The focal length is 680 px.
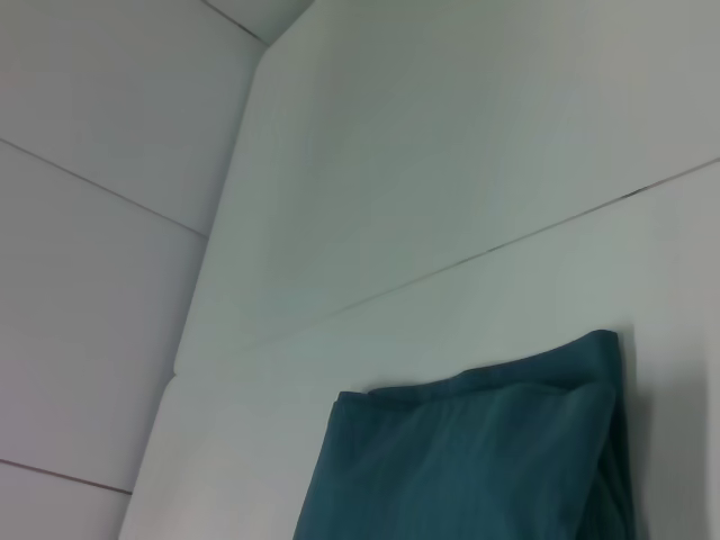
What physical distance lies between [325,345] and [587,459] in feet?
1.08

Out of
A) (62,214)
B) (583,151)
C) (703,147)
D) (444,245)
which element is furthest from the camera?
(62,214)

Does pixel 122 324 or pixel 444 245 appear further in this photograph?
pixel 122 324

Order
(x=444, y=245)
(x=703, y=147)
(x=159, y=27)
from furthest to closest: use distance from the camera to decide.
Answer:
(x=159, y=27) → (x=444, y=245) → (x=703, y=147)

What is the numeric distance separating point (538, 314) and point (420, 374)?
0.11 m

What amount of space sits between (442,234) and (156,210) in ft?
1.88

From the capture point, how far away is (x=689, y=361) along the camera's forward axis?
1.120 ft

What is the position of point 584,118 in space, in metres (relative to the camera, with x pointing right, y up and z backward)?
(0.150, 0.106, -0.472)

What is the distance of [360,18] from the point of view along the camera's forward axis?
2.898 ft

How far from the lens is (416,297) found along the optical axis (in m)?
0.54

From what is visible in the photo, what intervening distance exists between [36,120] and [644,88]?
0.78m

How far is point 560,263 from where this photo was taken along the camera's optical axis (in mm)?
435

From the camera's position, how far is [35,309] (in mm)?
862

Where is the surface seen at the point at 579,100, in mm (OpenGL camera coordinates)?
(150, 122, -484)

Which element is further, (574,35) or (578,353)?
(574,35)

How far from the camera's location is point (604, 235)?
0.42 metres

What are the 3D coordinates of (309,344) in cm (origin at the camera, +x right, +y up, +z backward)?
(-5.5, -6.9, -65.2)

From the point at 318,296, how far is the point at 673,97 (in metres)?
0.37

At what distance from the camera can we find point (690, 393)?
1.097 feet

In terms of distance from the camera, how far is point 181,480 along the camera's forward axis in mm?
761

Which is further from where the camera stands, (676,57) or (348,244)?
(348,244)

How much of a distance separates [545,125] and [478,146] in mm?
69

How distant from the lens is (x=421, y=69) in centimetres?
69.7
